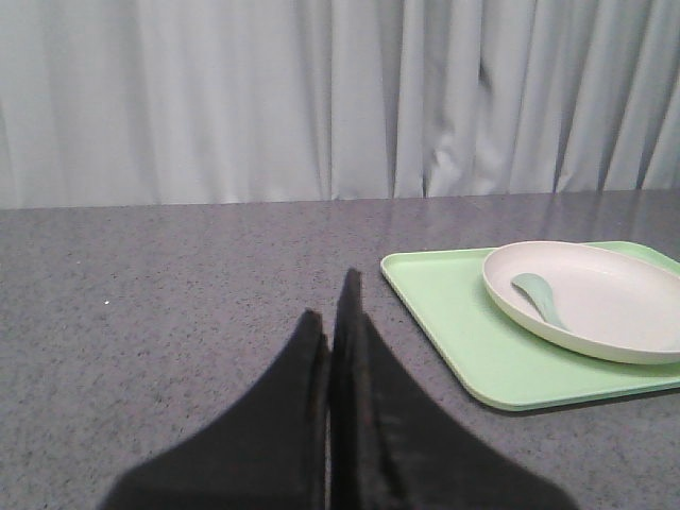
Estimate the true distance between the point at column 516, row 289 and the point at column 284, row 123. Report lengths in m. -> 0.413 m
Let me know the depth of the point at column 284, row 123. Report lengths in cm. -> 77.8 cm
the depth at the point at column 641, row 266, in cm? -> 60.5 cm
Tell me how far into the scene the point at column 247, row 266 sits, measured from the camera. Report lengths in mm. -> 607 mm
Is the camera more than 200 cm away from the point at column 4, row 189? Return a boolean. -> false
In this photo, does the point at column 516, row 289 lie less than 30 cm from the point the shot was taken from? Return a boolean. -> false
